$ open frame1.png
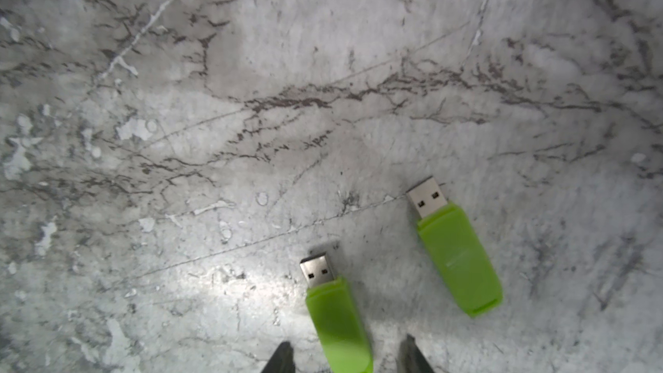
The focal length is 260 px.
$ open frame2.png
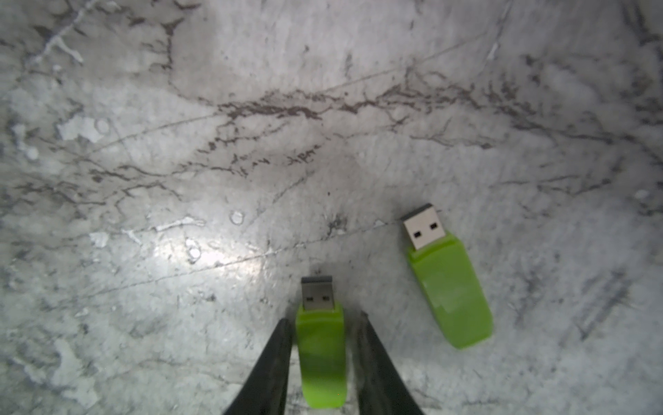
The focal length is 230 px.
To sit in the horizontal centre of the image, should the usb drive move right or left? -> Left
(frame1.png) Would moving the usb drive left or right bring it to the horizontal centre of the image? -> Left
